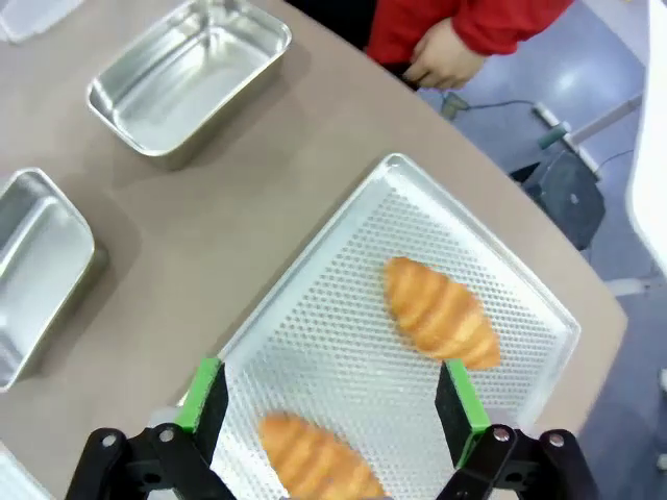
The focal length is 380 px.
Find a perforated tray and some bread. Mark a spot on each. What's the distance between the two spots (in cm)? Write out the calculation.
Perforated tray: pixel (320, 353), depth ~ 33.2 cm
Bread: pixel (436, 311), depth ~ 31.3 cm
Gap across the image ~ 10.7 cm
Depth gap = 33.2 - 31.3 = 1.9 cm
Total distance = sqrt(gap across the image**2 + depth gap**2) = sqrt(10.7**2 + 1.9**2) = 10.9 cm
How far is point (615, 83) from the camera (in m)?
1.806
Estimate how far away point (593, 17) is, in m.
1.968
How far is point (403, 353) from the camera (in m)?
0.345
